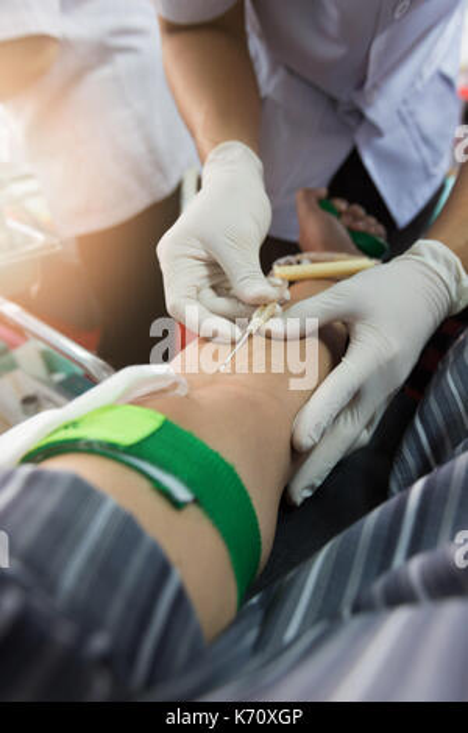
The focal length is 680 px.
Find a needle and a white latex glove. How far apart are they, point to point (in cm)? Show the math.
Needle: at (251, 329), depth ≈ 45.3 cm
White latex glove: at (220, 247), depth ≈ 45.8 cm
Difference in the image plane ≈ 6.0 cm
Depth difference = 45.8 - 45.3 = 0.5 cm
Straight-line distance = sqrt(difference in the image plane^2 + depth difference^2) = sqrt(6.0^2 + 0.5^2) = 6.0 cm
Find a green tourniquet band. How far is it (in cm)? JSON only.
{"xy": [175, 462], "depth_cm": 34.1}
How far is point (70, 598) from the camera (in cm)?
27.3
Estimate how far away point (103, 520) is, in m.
0.29
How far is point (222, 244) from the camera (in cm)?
45.8
